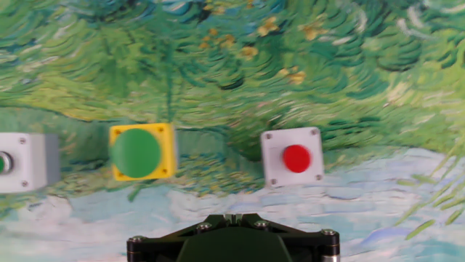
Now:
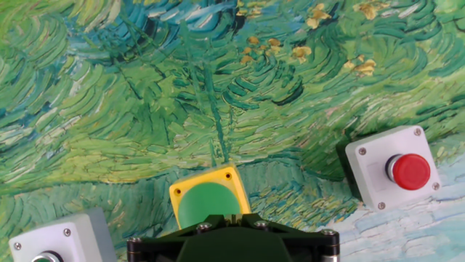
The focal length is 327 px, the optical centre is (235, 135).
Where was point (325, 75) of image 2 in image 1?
[264, 75]
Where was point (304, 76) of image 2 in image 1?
[246, 71]
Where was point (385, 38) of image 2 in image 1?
[318, 58]
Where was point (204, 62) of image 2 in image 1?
[169, 38]
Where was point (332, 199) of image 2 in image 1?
[246, 175]
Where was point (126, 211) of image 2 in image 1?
[77, 143]
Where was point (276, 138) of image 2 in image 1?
[213, 115]
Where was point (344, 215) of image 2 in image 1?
[253, 190]
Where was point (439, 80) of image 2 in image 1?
[354, 101]
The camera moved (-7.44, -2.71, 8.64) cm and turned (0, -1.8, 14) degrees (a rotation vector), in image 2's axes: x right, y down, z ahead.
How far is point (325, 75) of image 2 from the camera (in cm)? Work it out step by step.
In image 1: (264, 75)
Lens distortion: small
With the camera's turn undone = (264, 75) rotated by (0, 1.8, -14) degrees = (259, 68)
Shift in x = 259 - 325 = -66 px
Pixels from centre = 259 - 235 = 24 px
Depth = (focal length · move right - pixels from centre · move ahead) / shift = (327 · (-7.44) - 24 · 8.64) / (-66) = (-2432.88 - 207.36) / (-66) = -2640.24 / (-66) = 40.0 cm
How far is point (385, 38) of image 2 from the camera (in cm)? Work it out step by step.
In image 1: (318, 58)
Lens distortion: small
With the camera's turn undone = (318, 58) rotated by (0, 1.8, -14) degrees = (308, 38)
Shift in x = 308 - 385 = -77 px
Pixels from centre = 308 - 235 = 73 px
Depth = (focal length · move right - pixels from centre · move ahead) / shift = (327 · (-7.44) - 73 · 8.64) / (-77) = (-2432.88 - 630.72) / (-77) = -3063.6 / (-77) = 39.8 cm
